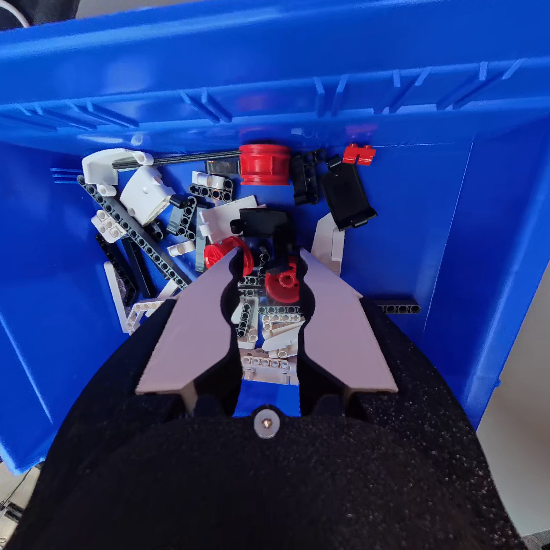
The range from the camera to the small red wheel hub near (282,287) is sixteen centimetres.
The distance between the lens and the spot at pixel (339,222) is fifteen centimetres.
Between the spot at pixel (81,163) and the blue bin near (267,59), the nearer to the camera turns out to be the blue bin near (267,59).
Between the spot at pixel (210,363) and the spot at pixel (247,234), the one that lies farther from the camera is the spot at pixel (247,234).
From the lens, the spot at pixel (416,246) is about sixteen centimetres away.
